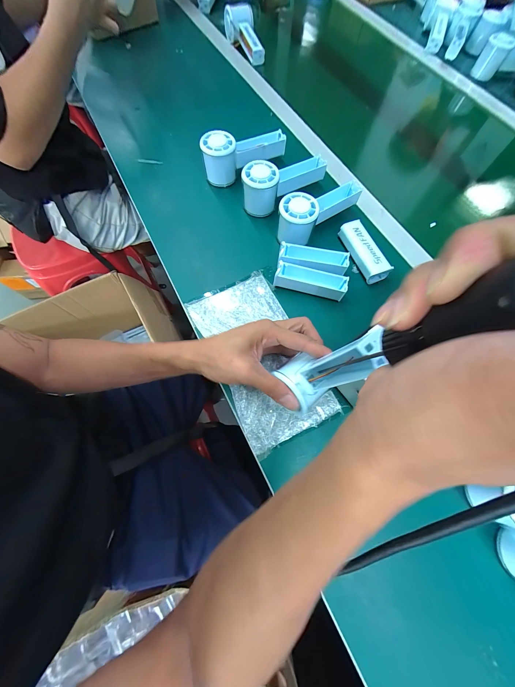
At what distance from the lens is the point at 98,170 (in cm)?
58.2

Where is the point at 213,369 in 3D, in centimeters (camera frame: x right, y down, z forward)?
(-4.6, 2.7, 24.9)

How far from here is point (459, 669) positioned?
0.730 feet

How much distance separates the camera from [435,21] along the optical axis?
61.3 cm

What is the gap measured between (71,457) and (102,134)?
1.927ft

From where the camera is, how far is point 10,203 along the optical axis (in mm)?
564

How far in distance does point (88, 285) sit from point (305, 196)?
69.4 cm

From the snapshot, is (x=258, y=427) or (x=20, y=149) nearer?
(x=258, y=427)

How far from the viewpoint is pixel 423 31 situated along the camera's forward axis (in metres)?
0.64

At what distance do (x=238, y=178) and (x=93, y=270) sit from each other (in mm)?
582

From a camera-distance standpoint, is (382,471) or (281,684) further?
(281,684)

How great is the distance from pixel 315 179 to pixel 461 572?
571 mm

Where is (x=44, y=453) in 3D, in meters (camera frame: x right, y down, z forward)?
(-0.245, 0.126, 0.271)

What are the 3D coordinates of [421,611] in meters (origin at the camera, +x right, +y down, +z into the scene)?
(0.169, 0.276, 0.243)

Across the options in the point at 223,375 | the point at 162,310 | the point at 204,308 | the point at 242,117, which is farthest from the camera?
the point at 162,310

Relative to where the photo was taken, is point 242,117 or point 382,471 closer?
point 382,471

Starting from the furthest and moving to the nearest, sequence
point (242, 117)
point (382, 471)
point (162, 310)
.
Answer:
point (162, 310) → point (242, 117) → point (382, 471)

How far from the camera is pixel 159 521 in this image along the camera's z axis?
14.55 inches

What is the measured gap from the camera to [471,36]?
605 mm

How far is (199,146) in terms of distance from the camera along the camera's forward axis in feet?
1.24

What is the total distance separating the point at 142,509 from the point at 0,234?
1.26 metres

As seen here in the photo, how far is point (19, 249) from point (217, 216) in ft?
2.16

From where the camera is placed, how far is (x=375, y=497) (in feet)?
0.33
